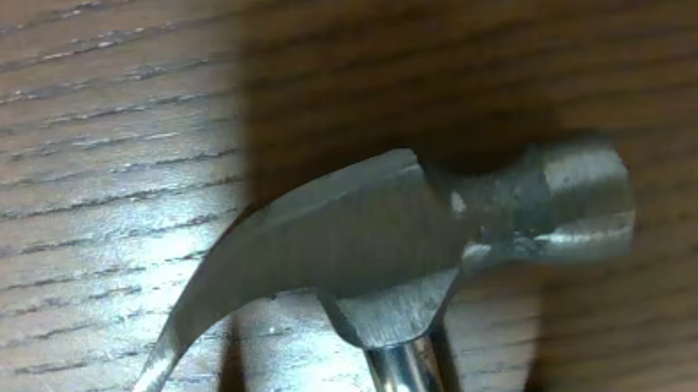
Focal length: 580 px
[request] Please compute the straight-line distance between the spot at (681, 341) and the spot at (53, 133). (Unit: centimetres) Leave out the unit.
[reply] 9.7
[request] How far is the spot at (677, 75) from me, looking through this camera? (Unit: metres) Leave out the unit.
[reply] 0.073
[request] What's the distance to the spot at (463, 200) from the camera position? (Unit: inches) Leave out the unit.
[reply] 2.7
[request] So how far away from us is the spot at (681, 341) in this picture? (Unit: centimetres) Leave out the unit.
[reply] 8.6
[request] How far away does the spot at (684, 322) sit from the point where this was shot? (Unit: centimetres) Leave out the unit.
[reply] 8.5
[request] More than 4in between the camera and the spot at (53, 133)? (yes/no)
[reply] no
